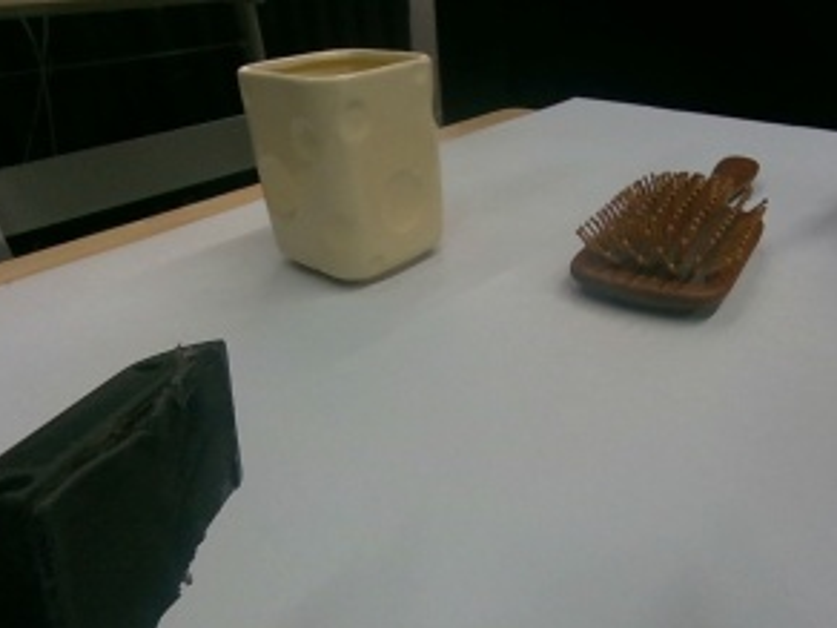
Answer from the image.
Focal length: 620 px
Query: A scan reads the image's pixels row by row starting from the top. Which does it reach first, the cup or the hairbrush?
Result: The cup
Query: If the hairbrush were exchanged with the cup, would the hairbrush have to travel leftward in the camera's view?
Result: Yes
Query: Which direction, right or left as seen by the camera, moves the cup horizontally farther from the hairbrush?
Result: Left
